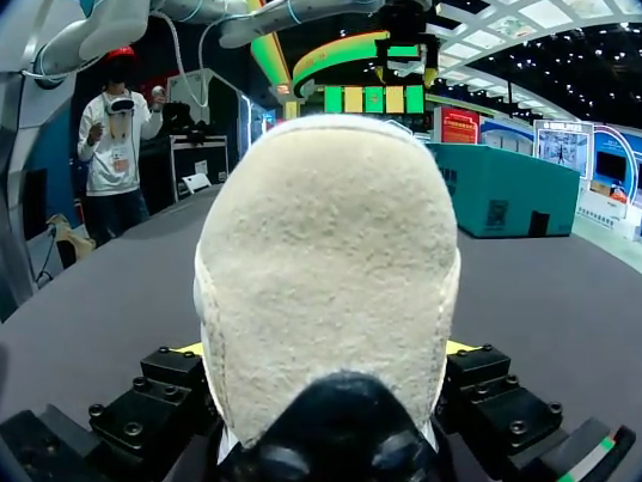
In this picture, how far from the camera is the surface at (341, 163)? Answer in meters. 0.062 meters.
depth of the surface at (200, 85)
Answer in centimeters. 392.7 centimeters.
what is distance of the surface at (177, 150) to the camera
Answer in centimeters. 172.7 centimeters.
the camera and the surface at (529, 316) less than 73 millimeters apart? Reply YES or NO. NO.
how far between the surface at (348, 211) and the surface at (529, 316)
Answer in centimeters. 20.8 centimeters.
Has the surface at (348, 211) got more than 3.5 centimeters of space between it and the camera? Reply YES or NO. YES.
